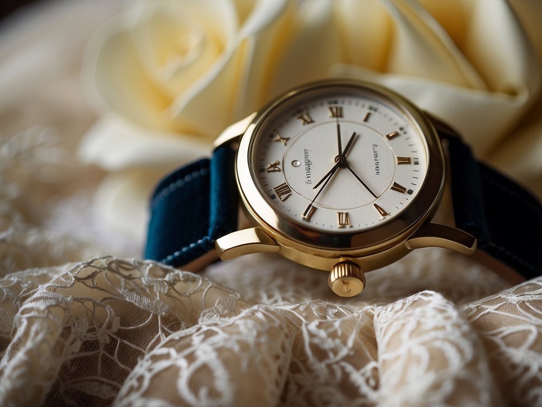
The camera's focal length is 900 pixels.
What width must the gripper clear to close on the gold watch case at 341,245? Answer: 3.9 centimeters
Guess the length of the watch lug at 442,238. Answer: 1.3 centimeters
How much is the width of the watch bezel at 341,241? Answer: 3.7 centimeters
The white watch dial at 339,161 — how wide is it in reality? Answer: 3.4 centimeters
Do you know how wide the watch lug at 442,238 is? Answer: 0.4 centimeters
